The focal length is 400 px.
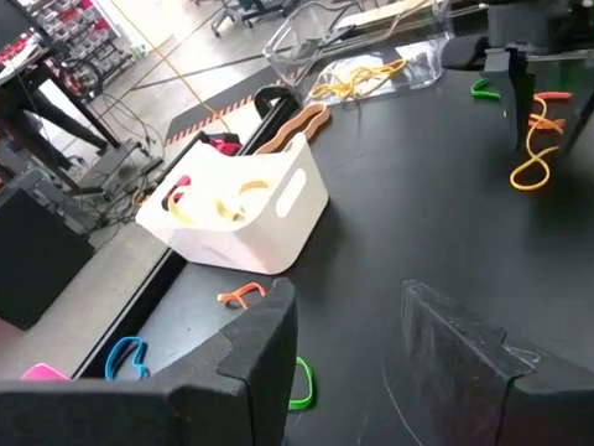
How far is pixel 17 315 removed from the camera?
2.282 metres

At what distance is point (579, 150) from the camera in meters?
0.341

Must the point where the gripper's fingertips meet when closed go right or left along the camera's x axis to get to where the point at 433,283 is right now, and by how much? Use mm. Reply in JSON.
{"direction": "right", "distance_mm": 97}

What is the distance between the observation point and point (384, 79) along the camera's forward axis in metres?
0.571

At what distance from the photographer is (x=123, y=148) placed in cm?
340.5

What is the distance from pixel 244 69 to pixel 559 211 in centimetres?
365.5

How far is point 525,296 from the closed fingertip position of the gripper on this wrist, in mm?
229

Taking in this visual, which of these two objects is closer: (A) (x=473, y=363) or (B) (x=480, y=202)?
(A) (x=473, y=363)

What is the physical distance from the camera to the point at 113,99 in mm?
4787

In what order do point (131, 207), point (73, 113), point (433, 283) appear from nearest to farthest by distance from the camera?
1. point (433, 283)
2. point (131, 207)
3. point (73, 113)

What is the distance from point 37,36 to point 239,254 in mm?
3096

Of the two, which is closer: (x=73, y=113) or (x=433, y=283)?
(x=433, y=283)

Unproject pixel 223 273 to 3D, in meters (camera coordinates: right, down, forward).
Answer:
(-0.084, 0.058, 0.463)

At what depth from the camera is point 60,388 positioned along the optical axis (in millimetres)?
36

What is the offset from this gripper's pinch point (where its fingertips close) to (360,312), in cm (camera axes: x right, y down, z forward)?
(4.0, 5.6, 23.0)

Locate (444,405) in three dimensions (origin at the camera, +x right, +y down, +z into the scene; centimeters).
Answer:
(2.9, 3.6, 7.6)

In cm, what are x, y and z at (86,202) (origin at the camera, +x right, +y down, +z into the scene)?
(-159.9, -15.5, 309.9)

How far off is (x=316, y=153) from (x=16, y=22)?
3010 mm

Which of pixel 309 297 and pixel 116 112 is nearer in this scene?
pixel 309 297

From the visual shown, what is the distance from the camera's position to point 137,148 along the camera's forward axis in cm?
338.9

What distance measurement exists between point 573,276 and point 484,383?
0.882 ft

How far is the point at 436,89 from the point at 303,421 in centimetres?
42.4

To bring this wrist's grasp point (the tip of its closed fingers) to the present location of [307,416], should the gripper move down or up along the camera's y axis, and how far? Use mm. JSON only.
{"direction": "down", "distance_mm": 125}

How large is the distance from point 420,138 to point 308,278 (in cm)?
21.2

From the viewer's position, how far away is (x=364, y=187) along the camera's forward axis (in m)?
0.449

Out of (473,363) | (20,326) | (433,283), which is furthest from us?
(20,326)

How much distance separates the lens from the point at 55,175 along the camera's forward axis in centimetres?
313.4
